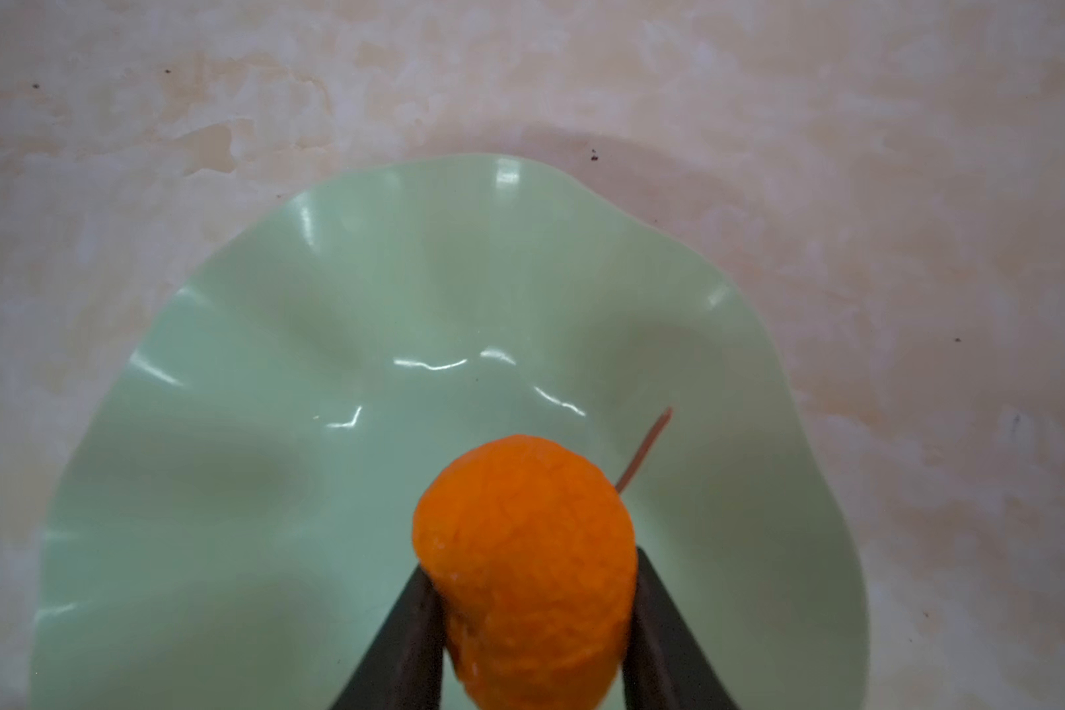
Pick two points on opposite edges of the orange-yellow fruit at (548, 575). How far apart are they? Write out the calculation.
Real size: about 3.6 cm
Opposite edges: (446, 610), (635, 547)
Apparent size = sqrt((635 - 446)^2 + (610 - 547)^2) = 199 px
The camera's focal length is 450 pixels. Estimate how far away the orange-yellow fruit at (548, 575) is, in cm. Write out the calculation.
Depth = focal length * real size / apparent size = 450 * 3.6 / 199 = 8.1 cm
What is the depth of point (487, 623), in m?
0.077
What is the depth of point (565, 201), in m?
0.137
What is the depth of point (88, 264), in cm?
22.9
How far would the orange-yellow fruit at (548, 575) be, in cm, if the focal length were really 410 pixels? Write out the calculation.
Depth = focal length * real size / apparent size = 410 * 3.6 / 199 = 7.4 cm
